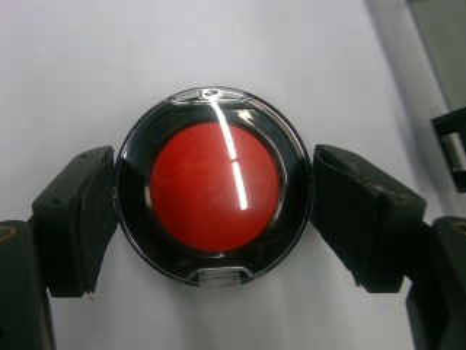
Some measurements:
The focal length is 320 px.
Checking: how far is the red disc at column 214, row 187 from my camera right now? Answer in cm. 8.4 cm
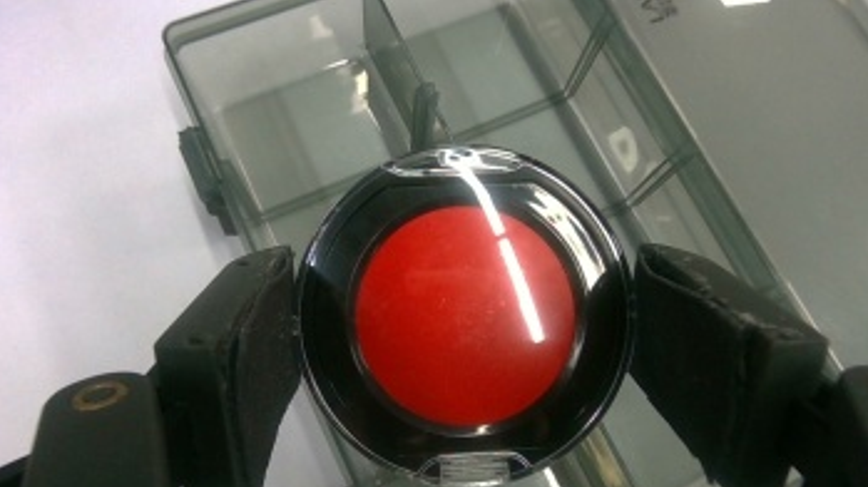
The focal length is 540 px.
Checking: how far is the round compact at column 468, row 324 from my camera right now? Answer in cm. 8.4 cm
